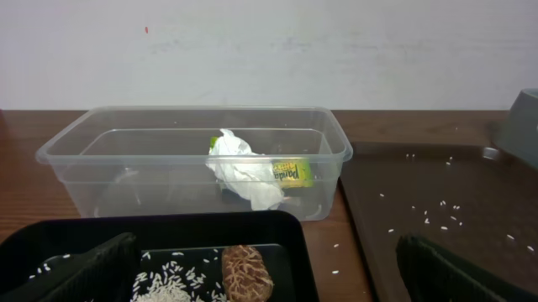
TCP approach distance the white tissue at (247, 179) ... 16.7 centimeters
the white tissue at (247, 179) lateral position vs fingertips ... 2.4 centimeters to the left
